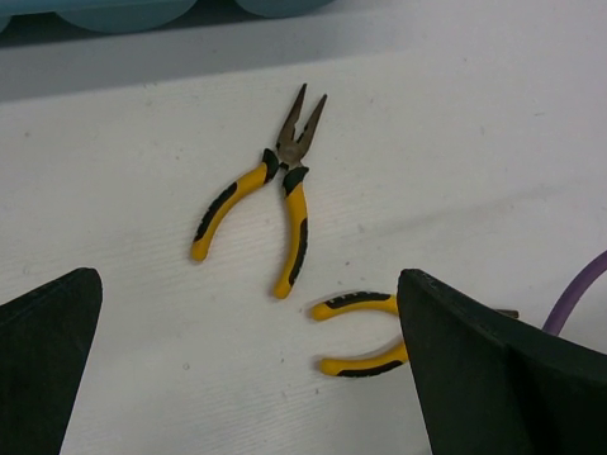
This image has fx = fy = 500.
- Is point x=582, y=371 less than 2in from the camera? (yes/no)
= No
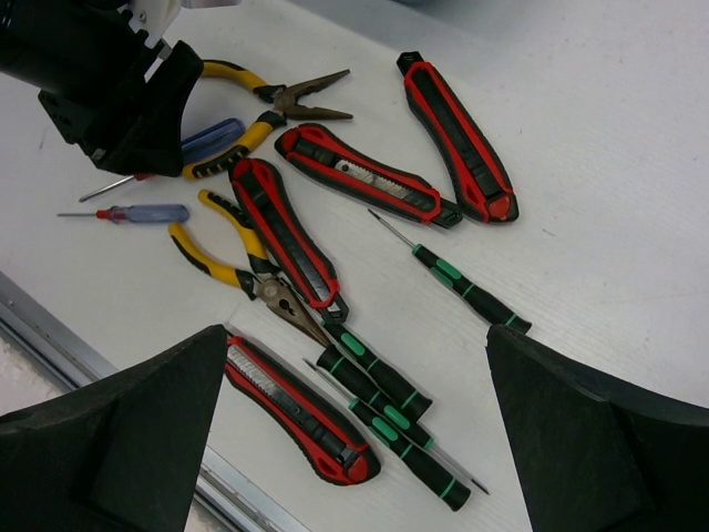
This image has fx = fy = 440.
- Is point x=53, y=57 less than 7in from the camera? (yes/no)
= No
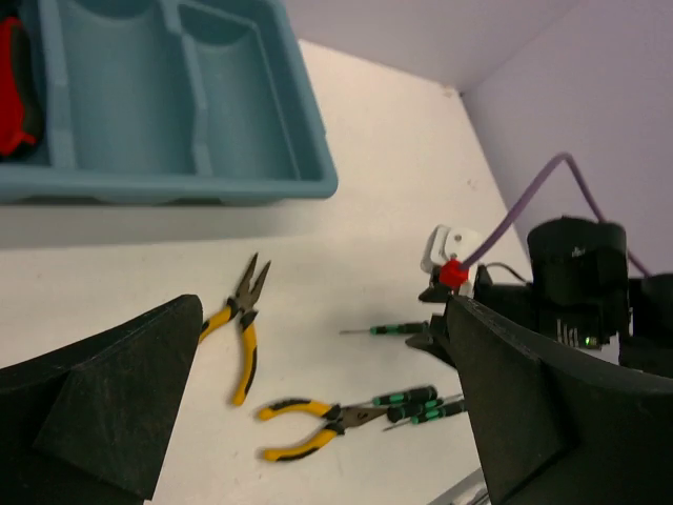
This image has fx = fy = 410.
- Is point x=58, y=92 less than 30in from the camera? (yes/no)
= Yes
